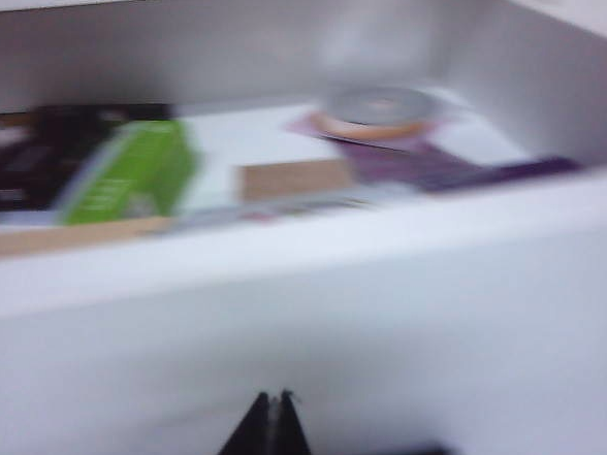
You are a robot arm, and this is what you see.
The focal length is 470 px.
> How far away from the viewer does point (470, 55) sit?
464 mm
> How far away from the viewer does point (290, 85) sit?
522 mm
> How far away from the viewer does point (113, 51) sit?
471 mm
